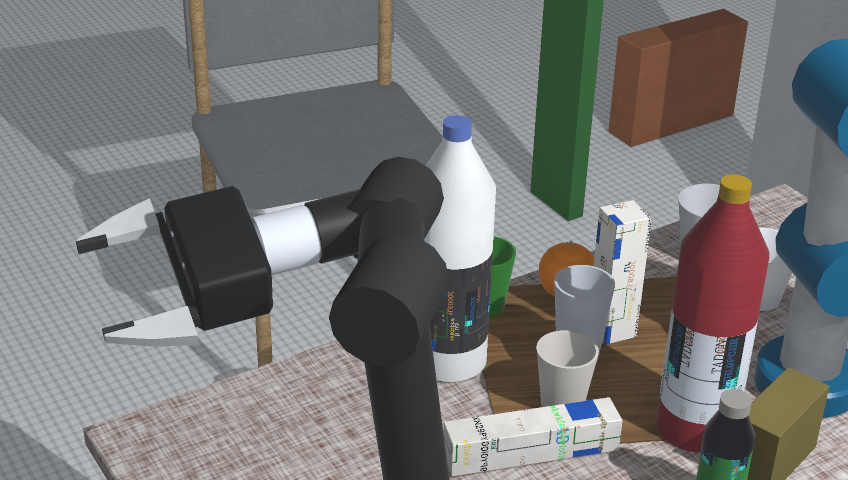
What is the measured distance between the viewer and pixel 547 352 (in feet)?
5.048

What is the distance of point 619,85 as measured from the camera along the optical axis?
356.4cm

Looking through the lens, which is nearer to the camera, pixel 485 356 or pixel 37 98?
pixel 485 356

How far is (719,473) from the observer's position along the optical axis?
1.373 m

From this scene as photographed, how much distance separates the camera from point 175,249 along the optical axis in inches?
44.06

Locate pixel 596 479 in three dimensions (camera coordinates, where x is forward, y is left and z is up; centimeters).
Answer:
(145.6, -18.1, -25.1)

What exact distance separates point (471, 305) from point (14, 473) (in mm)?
1331

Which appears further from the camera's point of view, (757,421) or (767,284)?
(767,284)

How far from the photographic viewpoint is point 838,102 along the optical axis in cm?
134.0

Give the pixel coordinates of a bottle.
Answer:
[728, 439]

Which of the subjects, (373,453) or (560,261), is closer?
(373,453)

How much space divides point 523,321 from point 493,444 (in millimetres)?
271

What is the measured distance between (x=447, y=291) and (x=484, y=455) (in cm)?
18.5

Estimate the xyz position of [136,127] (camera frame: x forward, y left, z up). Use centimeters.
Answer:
(363.9, 75.2, 29.4)

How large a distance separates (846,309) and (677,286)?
0.650ft

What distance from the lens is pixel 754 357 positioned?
5.368 ft

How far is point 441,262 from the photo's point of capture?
101.8cm

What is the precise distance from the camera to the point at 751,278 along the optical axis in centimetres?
137.2
